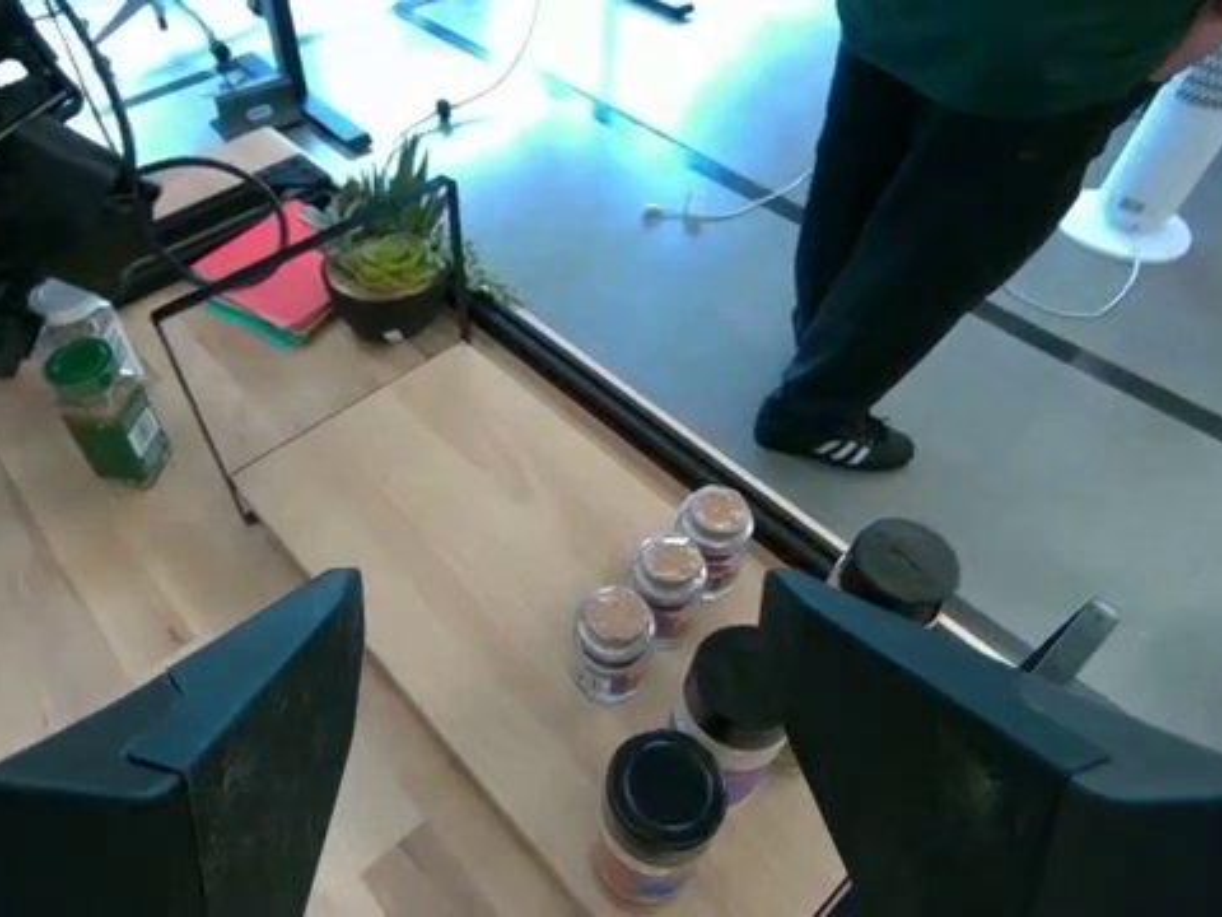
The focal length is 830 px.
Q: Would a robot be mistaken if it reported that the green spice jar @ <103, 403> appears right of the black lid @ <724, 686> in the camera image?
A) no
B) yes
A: B) yes
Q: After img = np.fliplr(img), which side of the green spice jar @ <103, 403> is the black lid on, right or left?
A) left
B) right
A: A) left
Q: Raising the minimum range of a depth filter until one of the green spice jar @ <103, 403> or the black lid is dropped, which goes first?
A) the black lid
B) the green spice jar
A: A) the black lid
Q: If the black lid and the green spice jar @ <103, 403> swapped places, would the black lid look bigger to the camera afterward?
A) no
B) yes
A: A) no
